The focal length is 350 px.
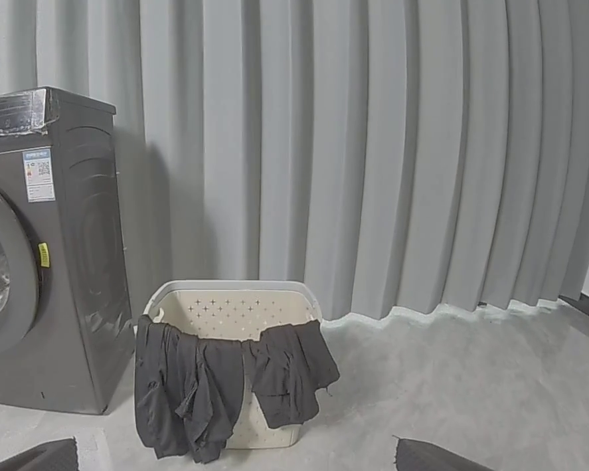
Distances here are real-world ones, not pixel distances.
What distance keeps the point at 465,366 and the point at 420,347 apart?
17.9cm

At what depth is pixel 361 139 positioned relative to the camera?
4.145 feet

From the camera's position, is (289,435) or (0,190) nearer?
(0,190)

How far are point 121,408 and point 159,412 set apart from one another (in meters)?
0.327

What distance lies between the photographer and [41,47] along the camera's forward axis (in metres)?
0.969

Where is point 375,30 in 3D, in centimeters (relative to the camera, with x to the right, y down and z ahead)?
(31.6, -74.8, 118.9)

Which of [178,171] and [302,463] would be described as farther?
[178,171]

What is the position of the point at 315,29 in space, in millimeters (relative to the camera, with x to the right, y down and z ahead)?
(97, -740, 1167)

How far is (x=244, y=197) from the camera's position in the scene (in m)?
1.191

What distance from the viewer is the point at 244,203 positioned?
1.196 metres

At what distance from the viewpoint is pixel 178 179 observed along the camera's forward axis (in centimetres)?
114.1

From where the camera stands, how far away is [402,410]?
90.5 cm

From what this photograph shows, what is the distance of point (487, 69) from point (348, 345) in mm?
1214

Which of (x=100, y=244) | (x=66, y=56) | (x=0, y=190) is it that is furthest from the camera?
(x=66, y=56)

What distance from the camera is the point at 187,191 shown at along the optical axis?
1182 mm

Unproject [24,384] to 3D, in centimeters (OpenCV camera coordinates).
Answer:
(-70.7, 39.2, 68.8)

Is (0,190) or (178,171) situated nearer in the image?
(0,190)

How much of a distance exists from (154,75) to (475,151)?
1258 mm

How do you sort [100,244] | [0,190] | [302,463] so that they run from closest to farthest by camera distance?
[0,190] → [302,463] → [100,244]

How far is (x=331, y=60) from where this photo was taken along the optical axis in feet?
3.852

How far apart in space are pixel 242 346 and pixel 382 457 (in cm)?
46.0

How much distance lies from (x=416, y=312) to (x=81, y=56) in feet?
5.469

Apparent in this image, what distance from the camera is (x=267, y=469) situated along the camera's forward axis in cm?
67.8
